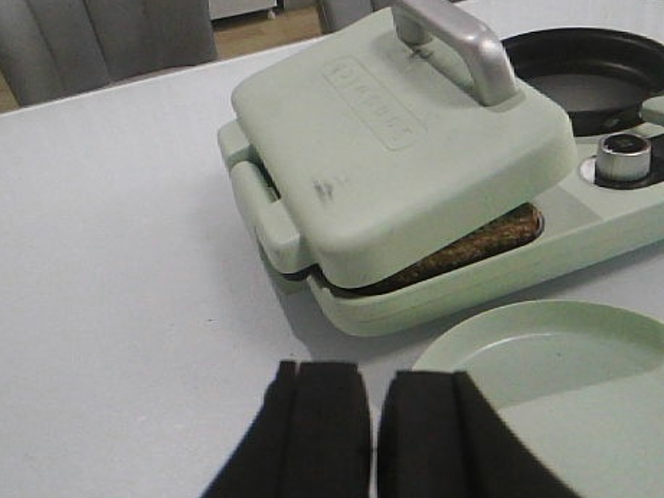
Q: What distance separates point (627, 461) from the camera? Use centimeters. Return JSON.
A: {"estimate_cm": 34.8}
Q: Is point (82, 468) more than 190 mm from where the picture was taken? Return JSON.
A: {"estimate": true}
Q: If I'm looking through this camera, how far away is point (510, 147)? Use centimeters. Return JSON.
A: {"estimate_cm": 38.1}
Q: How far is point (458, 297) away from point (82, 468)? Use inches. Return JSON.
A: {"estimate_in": 9.1}
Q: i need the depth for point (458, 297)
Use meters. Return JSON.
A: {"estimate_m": 0.416}
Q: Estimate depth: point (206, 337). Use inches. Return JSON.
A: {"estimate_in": 18.8}
